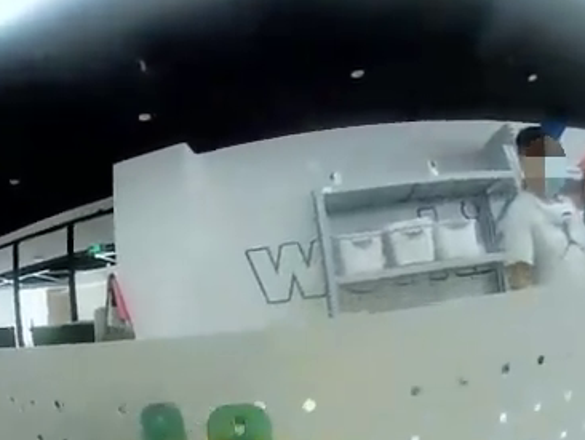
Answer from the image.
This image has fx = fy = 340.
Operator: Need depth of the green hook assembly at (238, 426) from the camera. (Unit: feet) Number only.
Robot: 0.3
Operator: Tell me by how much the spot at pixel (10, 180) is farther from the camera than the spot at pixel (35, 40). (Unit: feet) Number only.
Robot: 3.9
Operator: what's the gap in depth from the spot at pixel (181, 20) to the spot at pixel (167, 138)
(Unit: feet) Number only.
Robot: 3.6
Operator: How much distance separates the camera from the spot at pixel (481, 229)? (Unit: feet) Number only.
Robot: 8.4
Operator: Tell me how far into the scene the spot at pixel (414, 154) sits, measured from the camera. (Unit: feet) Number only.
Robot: 9.2
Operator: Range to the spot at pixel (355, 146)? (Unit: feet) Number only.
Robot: 9.4
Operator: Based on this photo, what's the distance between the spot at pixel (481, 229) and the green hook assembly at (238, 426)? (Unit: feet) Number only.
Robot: 9.7
